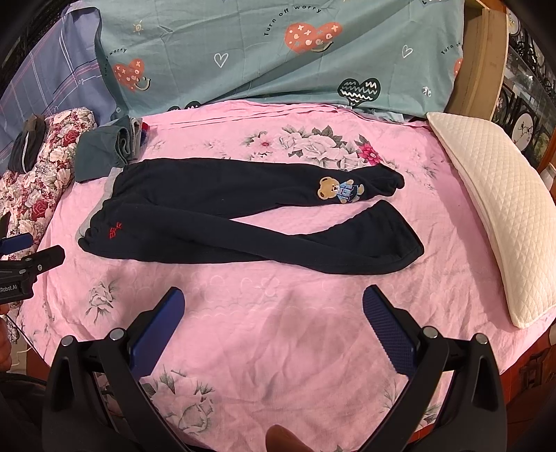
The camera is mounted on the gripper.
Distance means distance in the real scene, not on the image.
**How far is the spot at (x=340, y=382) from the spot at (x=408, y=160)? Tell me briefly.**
Straight line: 0.545 m.

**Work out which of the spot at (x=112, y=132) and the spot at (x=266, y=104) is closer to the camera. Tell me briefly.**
I'd say the spot at (x=112, y=132).

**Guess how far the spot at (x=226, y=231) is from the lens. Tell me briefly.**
It's 0.302 m away.

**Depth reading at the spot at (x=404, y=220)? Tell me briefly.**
Roughly 0.314 m from the viewpoint.

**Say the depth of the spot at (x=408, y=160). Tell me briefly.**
0.484 m from the camera.

